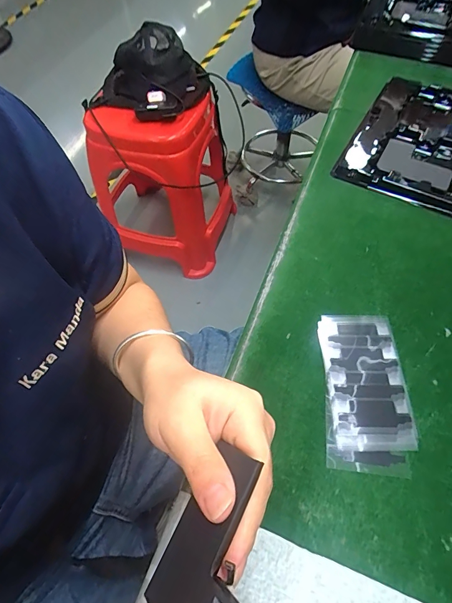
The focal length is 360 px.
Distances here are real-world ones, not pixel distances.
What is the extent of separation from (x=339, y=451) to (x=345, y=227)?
21.6cm

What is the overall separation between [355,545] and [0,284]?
0.27 metres

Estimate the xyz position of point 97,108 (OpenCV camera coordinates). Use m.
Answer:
(-0.324, -0.486, 0.916)

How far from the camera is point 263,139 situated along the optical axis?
4.723ft

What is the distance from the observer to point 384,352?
11.40 inches

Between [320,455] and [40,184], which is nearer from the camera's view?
[40,184]

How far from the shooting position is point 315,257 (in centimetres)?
34.5

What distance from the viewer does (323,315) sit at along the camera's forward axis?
0.31 m

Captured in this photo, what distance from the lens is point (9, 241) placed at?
8.41 inches

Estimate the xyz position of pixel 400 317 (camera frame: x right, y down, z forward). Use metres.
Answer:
(0.147, 0.014, 0.307)

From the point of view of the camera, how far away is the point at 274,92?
107.2 cm

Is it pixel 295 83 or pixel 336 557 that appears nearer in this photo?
pixel 336 557

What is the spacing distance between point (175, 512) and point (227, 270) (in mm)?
1586

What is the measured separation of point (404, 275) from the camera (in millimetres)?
331

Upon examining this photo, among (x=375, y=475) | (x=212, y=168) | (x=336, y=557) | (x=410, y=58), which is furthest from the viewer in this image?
(x=212, y=168)

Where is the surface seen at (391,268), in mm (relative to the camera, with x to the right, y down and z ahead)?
(153, -31, 337)

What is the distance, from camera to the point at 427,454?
0.830ft

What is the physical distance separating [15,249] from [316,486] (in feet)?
0.80

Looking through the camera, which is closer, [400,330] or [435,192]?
[400,330]

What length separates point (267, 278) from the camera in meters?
0.34

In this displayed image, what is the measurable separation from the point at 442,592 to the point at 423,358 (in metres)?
0.15

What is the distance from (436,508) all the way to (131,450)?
331mm

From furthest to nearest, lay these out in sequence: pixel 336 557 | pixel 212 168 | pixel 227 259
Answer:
1. pixel 227 259
2. pixel 212 168
3. pixel 336 557
